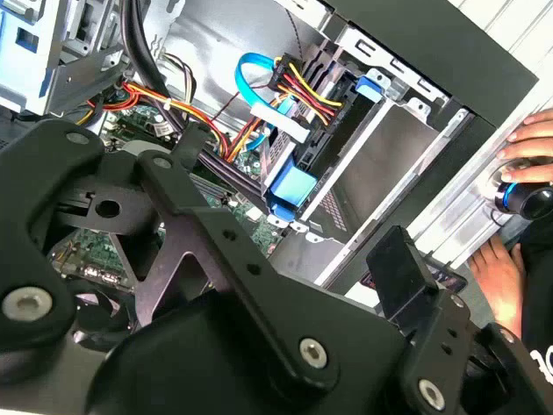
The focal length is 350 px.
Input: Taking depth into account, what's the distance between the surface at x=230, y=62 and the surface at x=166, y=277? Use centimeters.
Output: It comes to 31.0 cm.
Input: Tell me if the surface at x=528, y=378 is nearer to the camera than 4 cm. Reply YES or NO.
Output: NO
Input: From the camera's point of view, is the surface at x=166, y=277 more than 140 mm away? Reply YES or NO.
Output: NO
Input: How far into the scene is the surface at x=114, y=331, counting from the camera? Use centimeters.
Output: I'd estimate 38.5 cm.
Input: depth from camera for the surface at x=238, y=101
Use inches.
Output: It's about 14.7 in away.
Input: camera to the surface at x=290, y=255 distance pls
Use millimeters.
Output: It's roughly 413 mm from the lens.
